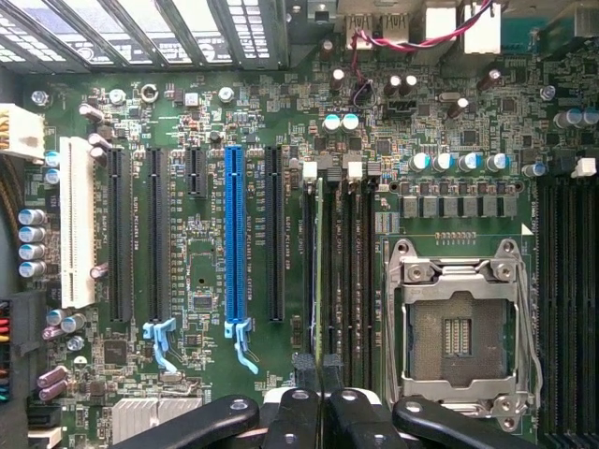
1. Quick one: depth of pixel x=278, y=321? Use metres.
0.191m
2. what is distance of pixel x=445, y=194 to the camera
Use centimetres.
19.6cm
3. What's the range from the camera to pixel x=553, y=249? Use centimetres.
19.5cm
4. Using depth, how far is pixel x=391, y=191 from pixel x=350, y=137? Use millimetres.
36mm
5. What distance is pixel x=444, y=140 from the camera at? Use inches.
7.7in
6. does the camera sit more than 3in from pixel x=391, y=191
Yes
